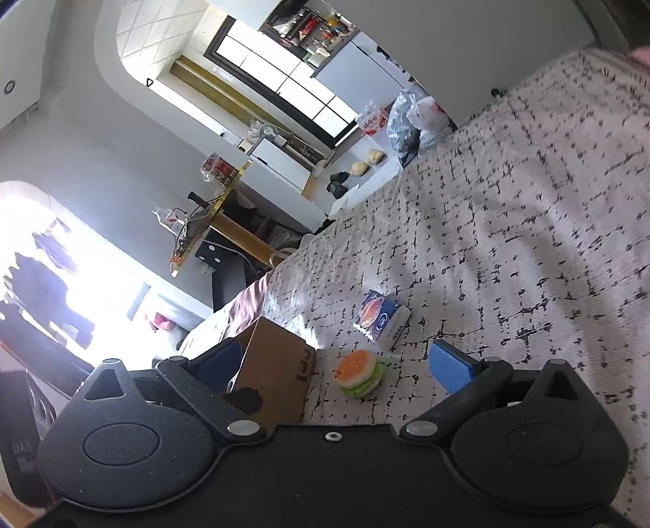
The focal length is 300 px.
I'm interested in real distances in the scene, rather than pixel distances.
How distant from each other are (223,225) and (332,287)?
31.87 inches

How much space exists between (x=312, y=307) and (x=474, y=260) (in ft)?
0.964

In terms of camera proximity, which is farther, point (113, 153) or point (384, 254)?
point (113, 153)

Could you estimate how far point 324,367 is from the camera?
0.374m

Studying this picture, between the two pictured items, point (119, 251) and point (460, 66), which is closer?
point (460, 66)

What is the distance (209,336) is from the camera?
3.453 ft

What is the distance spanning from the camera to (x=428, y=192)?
42.2 centimetres

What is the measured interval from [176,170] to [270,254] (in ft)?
3.519

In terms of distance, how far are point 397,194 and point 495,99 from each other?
3.495 ft

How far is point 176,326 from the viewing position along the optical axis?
8.026 ft

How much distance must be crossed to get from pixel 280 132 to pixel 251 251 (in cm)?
232.6

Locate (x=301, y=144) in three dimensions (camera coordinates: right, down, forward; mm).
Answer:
(-357, -1376, 3166)

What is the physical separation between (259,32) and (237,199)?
83.41 inches

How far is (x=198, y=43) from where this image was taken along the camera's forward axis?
7.877 feet

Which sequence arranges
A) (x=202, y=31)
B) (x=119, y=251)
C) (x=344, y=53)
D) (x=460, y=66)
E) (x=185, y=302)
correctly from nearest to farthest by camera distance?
(x=460, y=66) → (x=119, y=251) → (x=185, y=302) → (x=344, y=53) → (x=202, y=31)

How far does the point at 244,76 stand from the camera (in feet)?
8.916

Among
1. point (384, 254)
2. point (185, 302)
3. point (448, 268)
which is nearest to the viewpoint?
point (448, 268)

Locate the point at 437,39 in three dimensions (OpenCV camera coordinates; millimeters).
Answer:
(435, -962, 948)

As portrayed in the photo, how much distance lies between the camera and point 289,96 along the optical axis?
289.9cm

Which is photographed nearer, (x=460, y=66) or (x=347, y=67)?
(x=460, y=66)

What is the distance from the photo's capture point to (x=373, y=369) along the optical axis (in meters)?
0.271

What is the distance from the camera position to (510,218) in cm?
26.3

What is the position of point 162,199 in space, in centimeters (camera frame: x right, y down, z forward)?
(-114.9, -46.0, 176.9)
